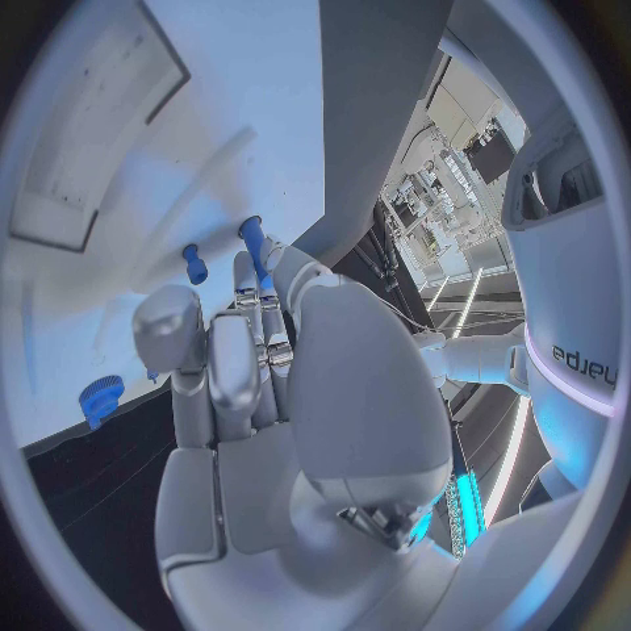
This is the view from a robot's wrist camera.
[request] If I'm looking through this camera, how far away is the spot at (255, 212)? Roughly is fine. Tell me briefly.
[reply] From where the picture was taken, the spot at (255, 212) is about 13 cm away.
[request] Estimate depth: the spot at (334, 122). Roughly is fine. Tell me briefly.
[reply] The distance between the lens and the spot at (334, 122) is 11 cm.
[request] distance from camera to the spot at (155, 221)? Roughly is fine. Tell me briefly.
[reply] Along the camera's viewing axis, the spot at (155, 221) is 7 cm out.
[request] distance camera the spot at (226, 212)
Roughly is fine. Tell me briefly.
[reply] In this image, the depth of the spot at (226, 212) is roughly 11 cm.
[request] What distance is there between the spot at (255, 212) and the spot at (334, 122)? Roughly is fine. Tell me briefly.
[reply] Going straight from the spot at (255, 212) to the spot at (334, 122) covers 9 cm.
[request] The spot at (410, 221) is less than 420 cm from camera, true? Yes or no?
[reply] Yes
